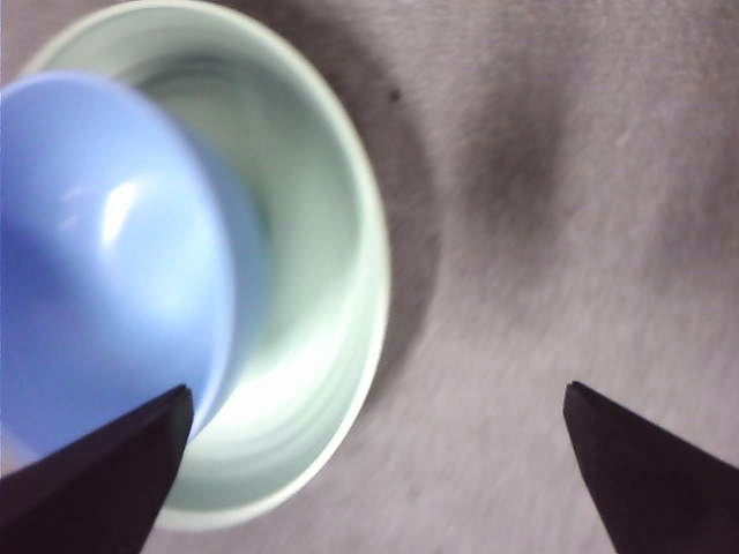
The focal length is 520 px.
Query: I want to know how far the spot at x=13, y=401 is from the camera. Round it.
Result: That's 21 centimeters.
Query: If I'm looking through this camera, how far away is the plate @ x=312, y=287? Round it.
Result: Roughly 21 centimeters.
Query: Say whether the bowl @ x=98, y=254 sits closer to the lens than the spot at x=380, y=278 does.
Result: no
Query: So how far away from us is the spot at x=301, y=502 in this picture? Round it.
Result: 22 centimeters from the camera.
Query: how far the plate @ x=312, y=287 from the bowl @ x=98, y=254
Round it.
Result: Around 11 centimeters, point to point.
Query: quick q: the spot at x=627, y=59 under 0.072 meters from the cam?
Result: no
